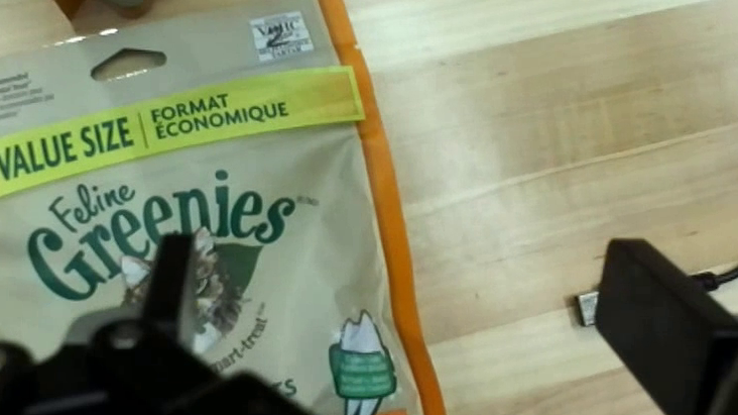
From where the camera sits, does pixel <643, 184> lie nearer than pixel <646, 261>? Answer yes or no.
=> No
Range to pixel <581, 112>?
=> 31.8 centimeters
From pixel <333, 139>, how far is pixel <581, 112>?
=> 11.0 centimeters
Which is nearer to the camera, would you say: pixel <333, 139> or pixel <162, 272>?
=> Pixel <162, 272>
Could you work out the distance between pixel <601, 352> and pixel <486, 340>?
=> 4.7 centimeters
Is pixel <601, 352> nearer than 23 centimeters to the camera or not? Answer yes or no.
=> No
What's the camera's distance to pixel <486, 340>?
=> 29.6 centimeters
